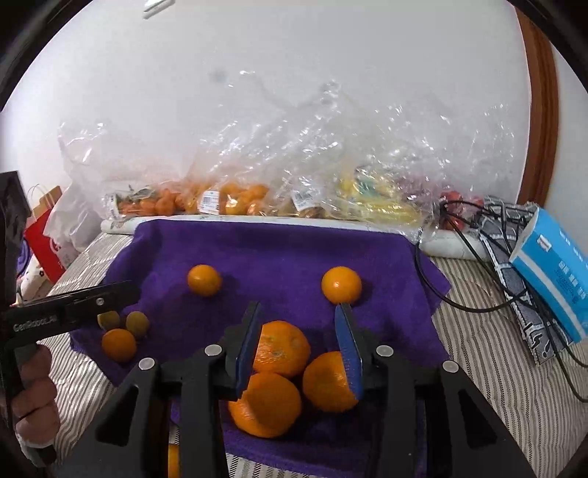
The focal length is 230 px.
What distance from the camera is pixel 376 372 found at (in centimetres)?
6.9

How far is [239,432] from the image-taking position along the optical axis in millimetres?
91

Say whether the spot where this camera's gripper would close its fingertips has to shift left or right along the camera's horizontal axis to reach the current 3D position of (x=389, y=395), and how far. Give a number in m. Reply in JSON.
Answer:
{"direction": "right", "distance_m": 0.027}

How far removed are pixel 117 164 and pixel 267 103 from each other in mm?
298

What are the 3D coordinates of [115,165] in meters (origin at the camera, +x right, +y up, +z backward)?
(-0.340, 0.157, -0.296)

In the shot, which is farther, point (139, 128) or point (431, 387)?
point (139, 128)

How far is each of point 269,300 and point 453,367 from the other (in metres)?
0.168

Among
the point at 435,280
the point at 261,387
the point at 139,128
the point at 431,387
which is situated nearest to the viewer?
the point at 431,387

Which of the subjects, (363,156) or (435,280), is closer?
(435,280)

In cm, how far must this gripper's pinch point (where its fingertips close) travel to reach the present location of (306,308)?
6.8

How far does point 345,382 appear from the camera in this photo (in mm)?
110

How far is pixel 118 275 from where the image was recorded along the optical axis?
0.687 ft

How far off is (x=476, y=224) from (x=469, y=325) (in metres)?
0.133

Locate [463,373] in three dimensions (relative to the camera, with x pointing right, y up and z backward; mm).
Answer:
(60, -45, -56)

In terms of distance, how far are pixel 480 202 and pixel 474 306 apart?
0.512 feet

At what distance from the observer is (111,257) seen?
0.292 meters

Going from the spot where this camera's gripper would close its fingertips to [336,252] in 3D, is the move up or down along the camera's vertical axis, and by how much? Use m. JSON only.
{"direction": "up", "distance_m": 0.034}

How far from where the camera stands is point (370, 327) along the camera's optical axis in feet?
0.559

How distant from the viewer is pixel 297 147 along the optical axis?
12.05 inches

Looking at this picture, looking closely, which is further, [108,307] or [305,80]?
[305,80]

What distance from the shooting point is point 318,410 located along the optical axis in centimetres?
12.1

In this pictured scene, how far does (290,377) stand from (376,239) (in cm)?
15.7

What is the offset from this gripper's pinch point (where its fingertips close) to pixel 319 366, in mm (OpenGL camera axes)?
(11, -33, 7)

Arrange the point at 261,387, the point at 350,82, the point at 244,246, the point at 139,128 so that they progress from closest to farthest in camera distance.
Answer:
the point at 261,387, the point at 244,246, the point at 350,82, the point at 139,128

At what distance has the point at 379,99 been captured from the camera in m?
0.294

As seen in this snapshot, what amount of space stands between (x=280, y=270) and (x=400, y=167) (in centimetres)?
19.3

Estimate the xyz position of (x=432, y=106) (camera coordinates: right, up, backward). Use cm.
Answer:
(19.6, 21.0, -23.8)
